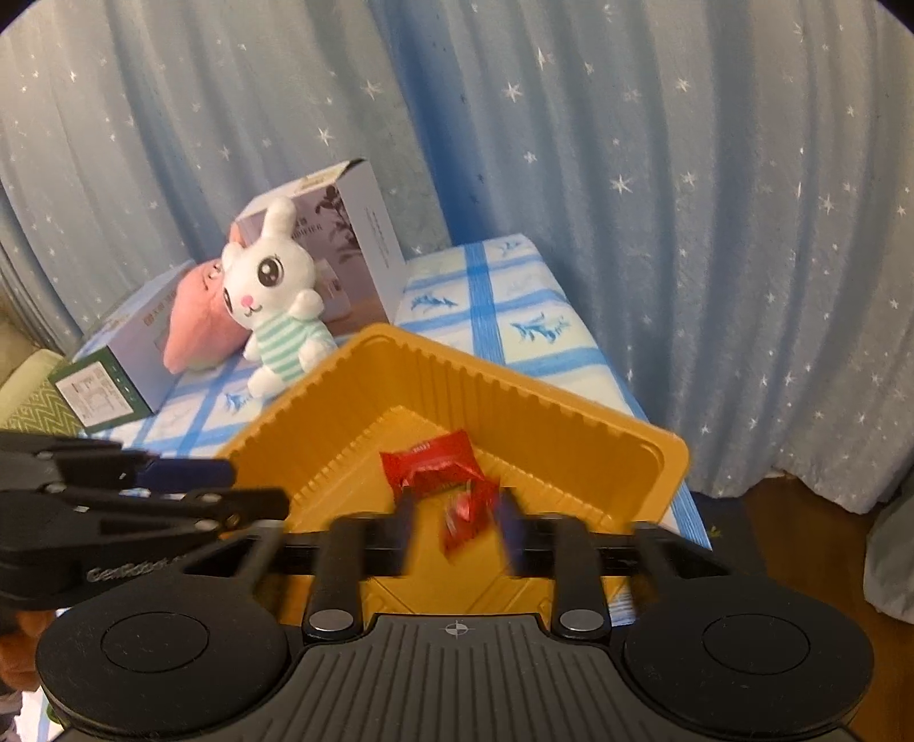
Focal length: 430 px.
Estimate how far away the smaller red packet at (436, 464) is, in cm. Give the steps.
Physical size: about 6.2 cm
Opposite edges: (386, 479), (473, 454)
Apparent size = sqrt((473 - 386)^2 + (479 - 454)^2) = 91 px
Distance = focal length * physical size / apparent size = 430 * 6.2 / 91 = 29.3 cm
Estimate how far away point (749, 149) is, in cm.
42.7
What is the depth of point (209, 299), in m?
0.486
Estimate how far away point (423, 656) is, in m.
0.050
